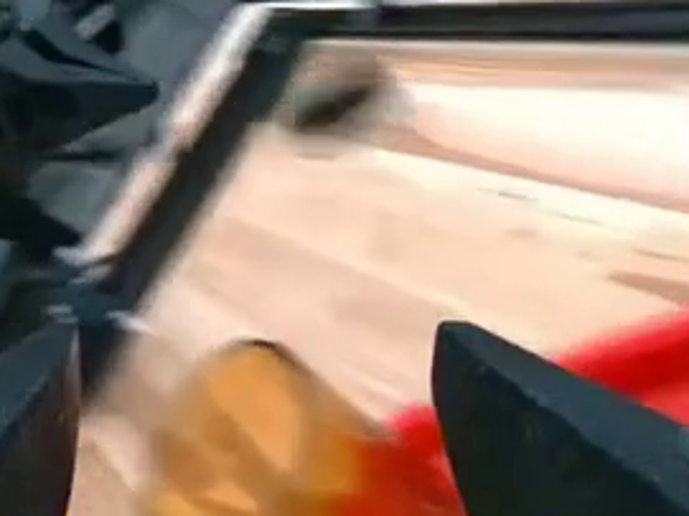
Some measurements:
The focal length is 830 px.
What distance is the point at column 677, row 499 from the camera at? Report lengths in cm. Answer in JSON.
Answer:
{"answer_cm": 6.9}
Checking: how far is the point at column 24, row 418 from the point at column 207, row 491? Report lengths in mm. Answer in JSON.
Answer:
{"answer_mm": 247}
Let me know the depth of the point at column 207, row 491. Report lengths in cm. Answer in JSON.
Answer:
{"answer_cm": 30.9}
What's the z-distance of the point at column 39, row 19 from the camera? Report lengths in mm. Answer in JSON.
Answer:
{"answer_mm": 403}
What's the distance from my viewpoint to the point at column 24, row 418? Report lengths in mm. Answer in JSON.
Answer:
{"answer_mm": 75}
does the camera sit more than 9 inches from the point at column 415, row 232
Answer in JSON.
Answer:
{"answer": true}
